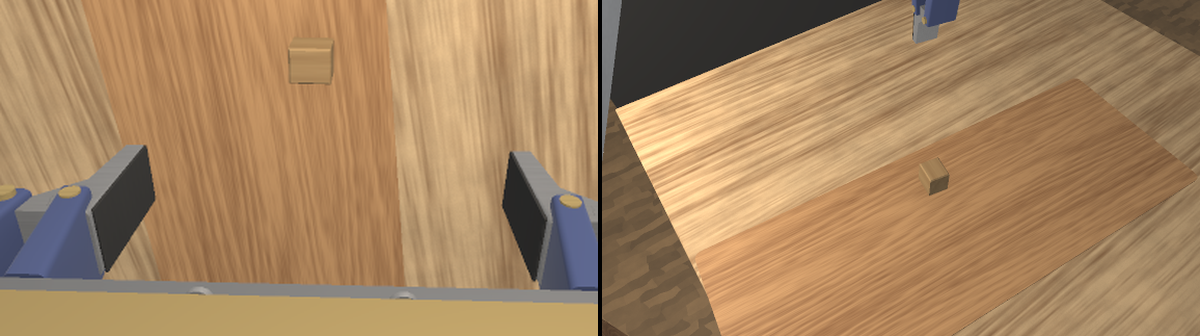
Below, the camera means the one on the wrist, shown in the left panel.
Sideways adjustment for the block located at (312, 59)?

2.5 centimetres left

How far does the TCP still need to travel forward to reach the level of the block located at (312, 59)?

about 20.4 centimetres

